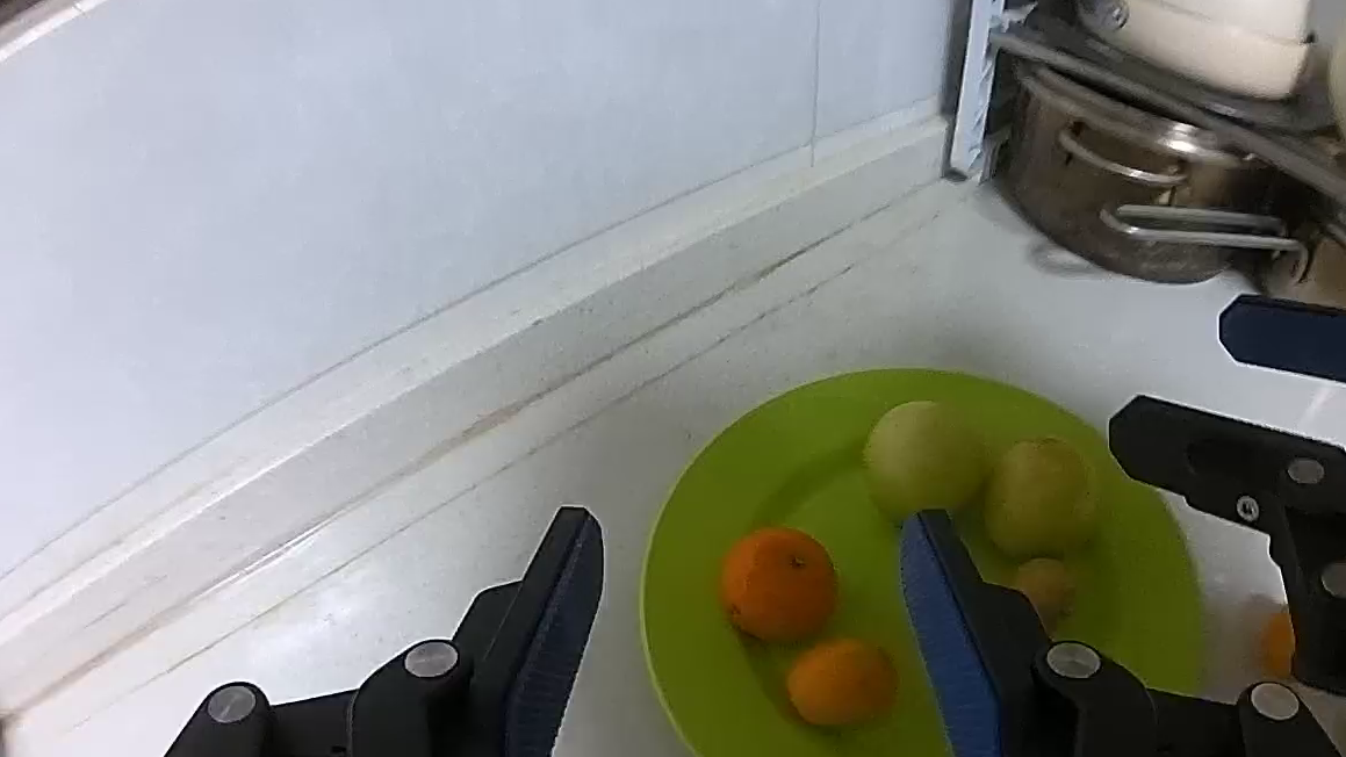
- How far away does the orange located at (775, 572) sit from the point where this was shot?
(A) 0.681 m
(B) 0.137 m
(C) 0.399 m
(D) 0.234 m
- D
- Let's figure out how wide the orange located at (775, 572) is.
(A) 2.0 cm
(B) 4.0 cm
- B
